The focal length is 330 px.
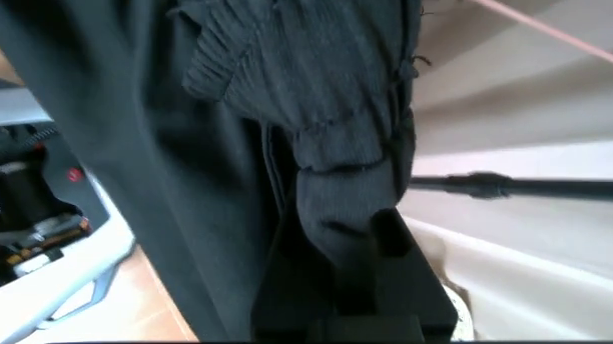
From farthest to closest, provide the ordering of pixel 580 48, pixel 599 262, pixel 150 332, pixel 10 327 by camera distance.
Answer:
pixel 150 332, pixel 10 327, pixel 599 262, pixel 580 48

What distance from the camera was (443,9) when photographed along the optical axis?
23.55 inches

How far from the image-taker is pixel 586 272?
1.888 feet

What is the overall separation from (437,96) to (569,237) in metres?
0.371

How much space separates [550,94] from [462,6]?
0.704 feet

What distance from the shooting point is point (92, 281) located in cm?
77.8

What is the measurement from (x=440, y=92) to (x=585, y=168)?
31.0 centimetres

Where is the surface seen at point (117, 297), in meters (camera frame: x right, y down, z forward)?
(-0.612, 0.408, 1.040)

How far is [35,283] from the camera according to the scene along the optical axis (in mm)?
727

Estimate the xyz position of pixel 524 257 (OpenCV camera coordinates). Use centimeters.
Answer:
(49.0, 19.3, 71.9)

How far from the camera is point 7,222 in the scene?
0.731 m

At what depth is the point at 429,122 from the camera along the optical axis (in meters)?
0.784

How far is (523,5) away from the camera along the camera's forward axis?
0.460 metres

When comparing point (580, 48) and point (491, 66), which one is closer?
point (580, 48)

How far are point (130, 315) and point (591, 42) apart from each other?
131.0cm

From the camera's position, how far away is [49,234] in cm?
78.7

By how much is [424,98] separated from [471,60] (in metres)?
0.181

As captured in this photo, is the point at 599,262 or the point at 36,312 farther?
the point at 36,312

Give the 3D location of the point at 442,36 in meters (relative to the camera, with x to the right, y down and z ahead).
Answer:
(0.269, -0.269, 0.634)

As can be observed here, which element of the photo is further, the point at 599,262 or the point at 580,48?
the point at 599,262

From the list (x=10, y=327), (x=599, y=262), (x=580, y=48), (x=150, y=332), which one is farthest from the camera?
(x=150, y=332)

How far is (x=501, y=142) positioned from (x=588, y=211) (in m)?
0.173

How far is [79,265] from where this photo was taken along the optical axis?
2.473 feet
